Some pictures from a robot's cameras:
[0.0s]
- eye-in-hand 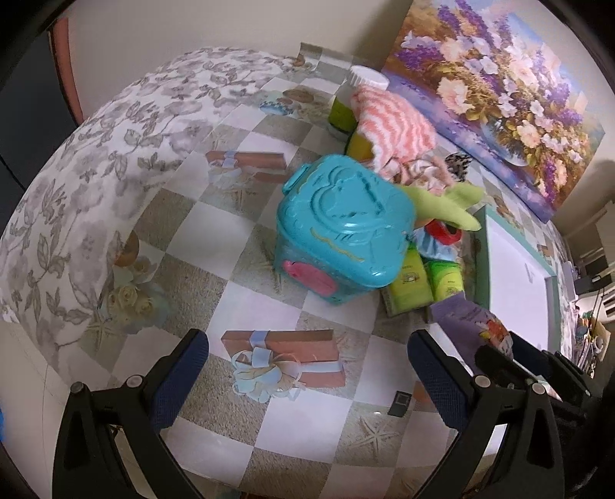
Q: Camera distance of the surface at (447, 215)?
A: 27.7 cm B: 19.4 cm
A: B
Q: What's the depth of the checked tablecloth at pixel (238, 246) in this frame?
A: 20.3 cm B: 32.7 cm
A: A
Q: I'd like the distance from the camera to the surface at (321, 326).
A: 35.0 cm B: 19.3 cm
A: B
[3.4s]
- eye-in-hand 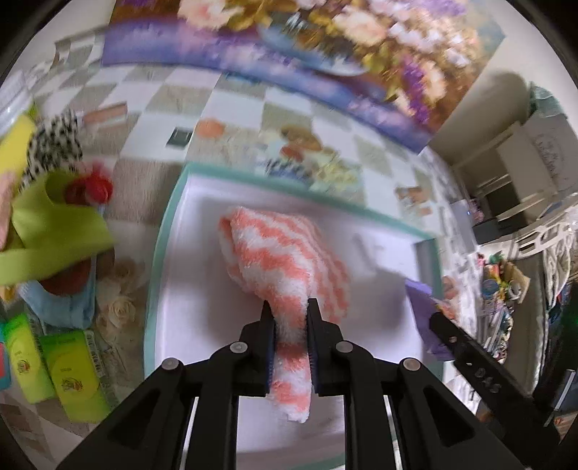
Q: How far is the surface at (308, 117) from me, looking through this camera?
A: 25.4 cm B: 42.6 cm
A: A
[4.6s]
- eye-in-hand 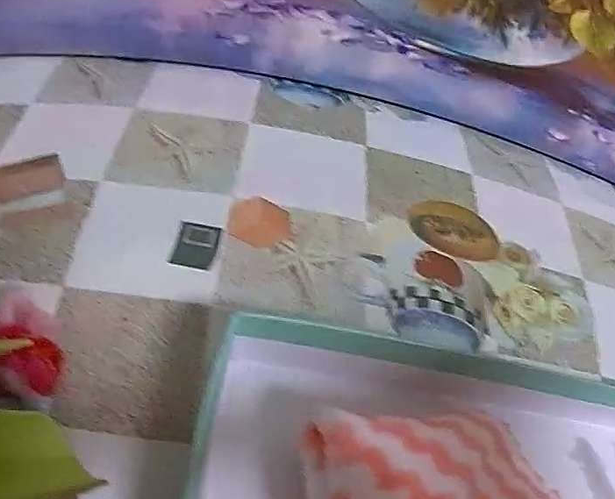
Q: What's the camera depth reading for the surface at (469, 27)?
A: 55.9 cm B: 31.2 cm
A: B
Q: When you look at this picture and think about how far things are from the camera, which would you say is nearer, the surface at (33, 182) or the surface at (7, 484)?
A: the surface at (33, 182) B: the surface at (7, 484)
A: B
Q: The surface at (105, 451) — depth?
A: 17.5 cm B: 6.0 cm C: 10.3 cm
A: A
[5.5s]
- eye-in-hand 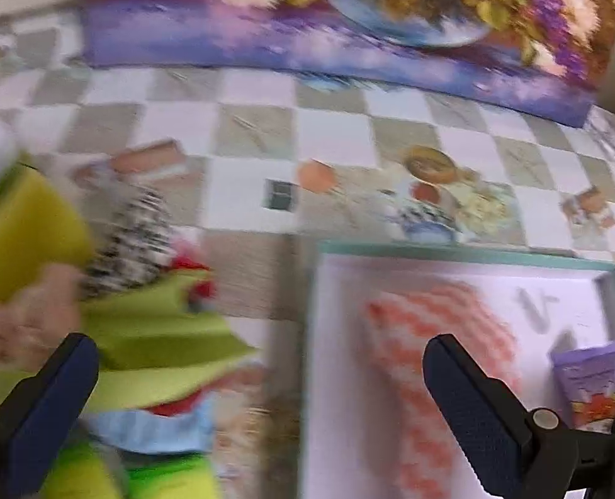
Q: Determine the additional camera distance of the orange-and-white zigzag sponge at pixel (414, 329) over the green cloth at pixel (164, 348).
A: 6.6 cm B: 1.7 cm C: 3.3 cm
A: C
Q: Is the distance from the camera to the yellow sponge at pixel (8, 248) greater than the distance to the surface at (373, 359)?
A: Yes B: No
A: B
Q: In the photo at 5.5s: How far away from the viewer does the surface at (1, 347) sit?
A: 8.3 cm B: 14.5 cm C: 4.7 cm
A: B
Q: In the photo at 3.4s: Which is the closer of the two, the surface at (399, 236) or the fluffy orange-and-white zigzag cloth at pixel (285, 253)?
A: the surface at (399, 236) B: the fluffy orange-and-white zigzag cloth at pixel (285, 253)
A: B
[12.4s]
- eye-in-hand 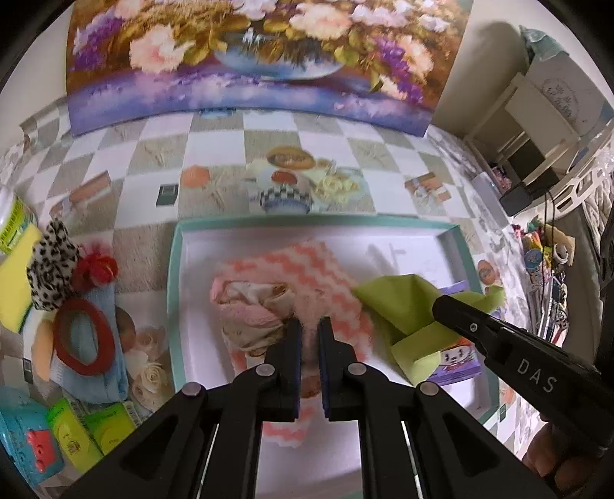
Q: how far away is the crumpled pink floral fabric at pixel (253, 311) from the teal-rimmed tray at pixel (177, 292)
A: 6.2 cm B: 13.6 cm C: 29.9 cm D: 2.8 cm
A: A
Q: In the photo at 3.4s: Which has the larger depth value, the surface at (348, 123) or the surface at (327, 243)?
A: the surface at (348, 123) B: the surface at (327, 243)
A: A
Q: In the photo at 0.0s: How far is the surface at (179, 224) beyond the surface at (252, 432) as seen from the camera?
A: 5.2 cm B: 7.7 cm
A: A
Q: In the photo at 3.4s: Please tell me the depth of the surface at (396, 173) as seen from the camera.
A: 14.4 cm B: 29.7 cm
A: B
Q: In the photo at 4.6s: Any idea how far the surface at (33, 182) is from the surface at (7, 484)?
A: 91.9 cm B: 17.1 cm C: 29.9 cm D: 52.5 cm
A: B
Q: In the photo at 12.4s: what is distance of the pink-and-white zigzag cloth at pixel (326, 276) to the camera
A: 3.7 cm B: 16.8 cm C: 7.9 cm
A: B
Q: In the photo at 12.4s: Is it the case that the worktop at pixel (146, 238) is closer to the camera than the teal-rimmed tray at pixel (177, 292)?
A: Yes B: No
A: B
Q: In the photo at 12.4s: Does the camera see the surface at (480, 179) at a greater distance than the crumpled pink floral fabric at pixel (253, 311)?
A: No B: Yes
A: B
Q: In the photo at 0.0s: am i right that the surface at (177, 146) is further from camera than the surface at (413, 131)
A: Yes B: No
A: A
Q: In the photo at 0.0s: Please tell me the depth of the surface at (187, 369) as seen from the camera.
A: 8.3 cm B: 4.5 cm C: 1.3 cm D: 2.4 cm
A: A
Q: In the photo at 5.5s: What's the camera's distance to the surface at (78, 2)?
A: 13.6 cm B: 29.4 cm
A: B
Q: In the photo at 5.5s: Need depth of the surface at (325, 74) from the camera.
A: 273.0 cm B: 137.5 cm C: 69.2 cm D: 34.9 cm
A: D
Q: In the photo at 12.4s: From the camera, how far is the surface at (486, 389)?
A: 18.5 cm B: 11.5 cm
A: A
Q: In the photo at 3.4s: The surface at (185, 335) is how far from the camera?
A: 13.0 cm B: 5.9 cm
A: A
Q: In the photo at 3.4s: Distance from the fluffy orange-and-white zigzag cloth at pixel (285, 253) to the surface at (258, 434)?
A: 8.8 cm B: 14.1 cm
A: B
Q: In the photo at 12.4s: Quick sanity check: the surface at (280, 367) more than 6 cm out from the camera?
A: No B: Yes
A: B
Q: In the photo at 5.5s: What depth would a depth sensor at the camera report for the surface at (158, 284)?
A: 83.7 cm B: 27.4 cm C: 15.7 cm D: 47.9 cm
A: C
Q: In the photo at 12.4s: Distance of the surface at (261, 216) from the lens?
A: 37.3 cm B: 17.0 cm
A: B
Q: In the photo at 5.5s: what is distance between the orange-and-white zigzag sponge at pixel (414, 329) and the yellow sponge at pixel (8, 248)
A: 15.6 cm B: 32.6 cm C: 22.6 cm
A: C
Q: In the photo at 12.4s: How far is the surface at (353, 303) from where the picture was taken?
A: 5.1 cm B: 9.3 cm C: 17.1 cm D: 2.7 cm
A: C
